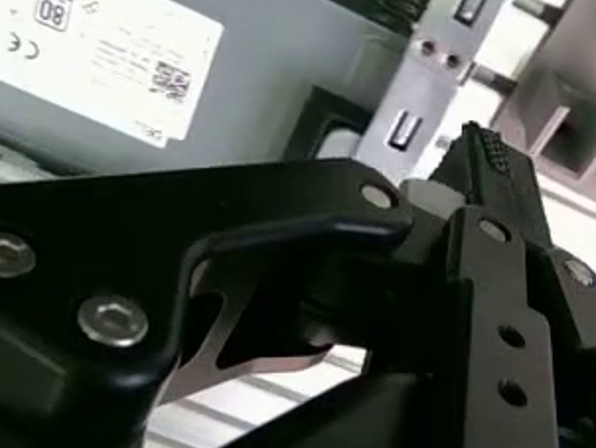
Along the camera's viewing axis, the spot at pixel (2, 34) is 0.224 meters out.
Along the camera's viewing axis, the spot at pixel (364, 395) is 0.086 meters out.
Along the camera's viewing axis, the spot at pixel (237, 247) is 0.099 meters out.
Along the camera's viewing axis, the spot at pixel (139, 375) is 0.076 meters out.
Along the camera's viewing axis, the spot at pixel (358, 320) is 0.117 meters out.
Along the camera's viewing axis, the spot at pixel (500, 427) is 0.077 meters out.
